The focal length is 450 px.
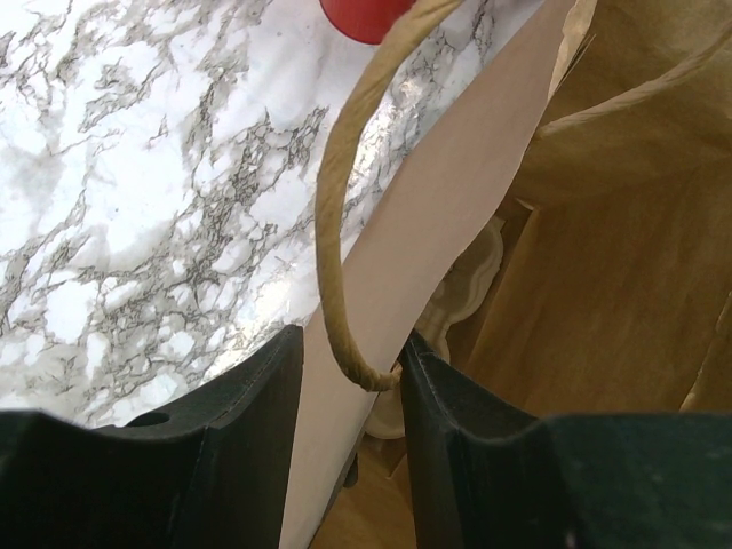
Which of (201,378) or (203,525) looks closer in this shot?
(203,525)

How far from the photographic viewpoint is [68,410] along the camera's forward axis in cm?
38.7

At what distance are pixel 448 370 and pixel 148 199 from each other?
14.96 inches

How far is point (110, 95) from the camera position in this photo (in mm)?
398

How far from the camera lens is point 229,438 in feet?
0.23

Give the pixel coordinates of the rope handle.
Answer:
(331,217)

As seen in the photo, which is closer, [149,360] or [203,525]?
[203,525]

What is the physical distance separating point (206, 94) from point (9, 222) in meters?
0.20

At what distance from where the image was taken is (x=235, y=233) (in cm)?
41.0

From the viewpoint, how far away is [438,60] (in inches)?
17.34

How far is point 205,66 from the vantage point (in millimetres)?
410

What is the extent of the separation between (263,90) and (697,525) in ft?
1.47

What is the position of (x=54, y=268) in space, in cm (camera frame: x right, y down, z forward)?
(-27.6, -1.0, 38.8)

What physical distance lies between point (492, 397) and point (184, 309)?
0.37 meters

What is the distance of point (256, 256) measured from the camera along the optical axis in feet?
1.35

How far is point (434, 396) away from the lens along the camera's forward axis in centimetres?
8.8

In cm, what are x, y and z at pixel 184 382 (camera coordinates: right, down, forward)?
(-16.6, 9.2, 40.1)
